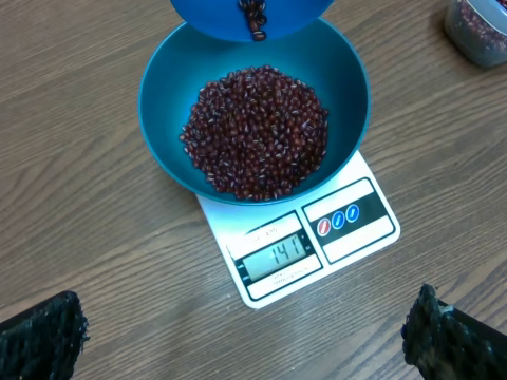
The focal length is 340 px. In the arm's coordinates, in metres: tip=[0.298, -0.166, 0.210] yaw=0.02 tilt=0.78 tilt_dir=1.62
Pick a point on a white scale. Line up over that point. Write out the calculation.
White scale: pixel (288, 242)
Spot straight below the gripper: (255, 308)
Gap right in the image ≈ 0.028 m
Gap up in the image ≈ 0.054 m
Image right, in the arm's axes = (cos(yaw), sin(yaw)) = (cos(0.02), sin(0.02)) = (1.000, 0.020)
Image up, in the arm's axes = (-sin(yaw), cos(yaw)) = (-0.020, 1.000)
Move = gap right × image right + gap up × image up = 0.028 × (1.000, 0.020) + 0.054 × (-0.020, 1.000) = (0.027, 0.055) m
New position = tip + move = (0.298, -0.166) + (0.027, 0.055) = (0.325, -0.111) m
Length of the move = √(0.027² + 0.055²) = 0.061 m
Lined up already (within 0.02 m)? 0.061 ≥ 0.02, so no
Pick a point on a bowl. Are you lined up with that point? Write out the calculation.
Bowl: pixel (315, 56)
Spot straight below the gripper: (255, 308)
Gap right in the image ≈ 0.049 m
Gap up in the image ≈ 0.203 m
Image right, in the arm's axes = (cos(yaw), sin(yaw)) = (cos(0.02), sin(0.02)) = (1.000, 0.020)
Image up, in the arm's axes = (-sin(yaw), cos(yaw)) = (-0.020, 1.000)
Move = gap right × image right + gap up × image up = 0.049 × (1.000, 0.020) + 0.203 × (-0.020, 1.000) = (0.045, 0.204) m
New position = tip + move = (0.298, -0.166) + (0.045, 0.204) = (0.343, 0.038) m
Length of the move = √(0.045² + 0.204²) = 0.209 m
Lined up (within 0.02 m)? 0.209 ≥ 0.02, so no
